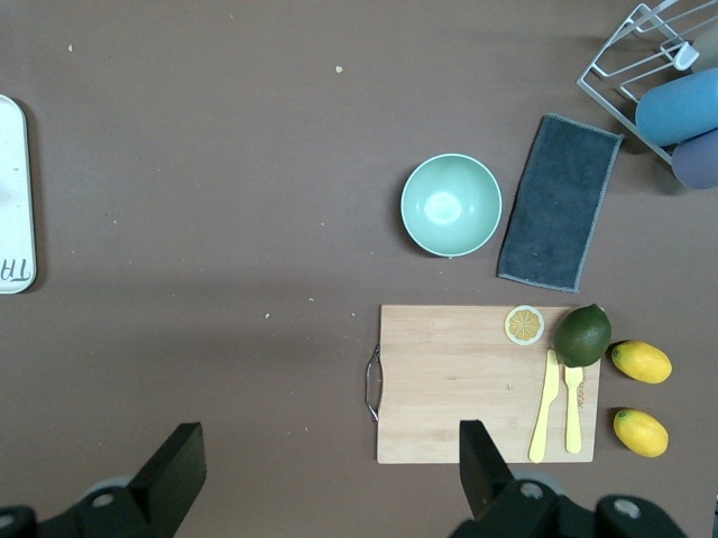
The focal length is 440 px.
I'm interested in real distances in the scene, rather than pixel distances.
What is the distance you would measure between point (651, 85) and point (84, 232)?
2.715 feet

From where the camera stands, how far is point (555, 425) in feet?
2.109

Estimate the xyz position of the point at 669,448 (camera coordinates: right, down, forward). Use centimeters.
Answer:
(47.8, 27.8, 66.8)

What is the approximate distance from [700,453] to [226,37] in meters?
0.937

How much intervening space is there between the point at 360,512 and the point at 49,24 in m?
0.811

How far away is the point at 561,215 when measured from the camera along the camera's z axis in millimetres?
621

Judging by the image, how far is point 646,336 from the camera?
0.650 meters

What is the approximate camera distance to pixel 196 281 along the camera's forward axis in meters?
0.612

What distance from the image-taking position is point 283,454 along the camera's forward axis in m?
0.639

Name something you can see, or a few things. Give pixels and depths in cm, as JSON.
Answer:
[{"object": "table", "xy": [226, 224], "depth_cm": 60.7}]

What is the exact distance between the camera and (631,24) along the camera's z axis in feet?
1.975

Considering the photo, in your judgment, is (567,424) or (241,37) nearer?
(241,37)

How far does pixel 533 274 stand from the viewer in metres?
0.627

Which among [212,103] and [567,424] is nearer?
[212,103]

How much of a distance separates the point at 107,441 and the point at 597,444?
0.733 m

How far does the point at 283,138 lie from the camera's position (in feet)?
1.967

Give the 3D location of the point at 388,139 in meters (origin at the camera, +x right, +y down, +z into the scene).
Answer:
(0.038, -0.183, 0.606)
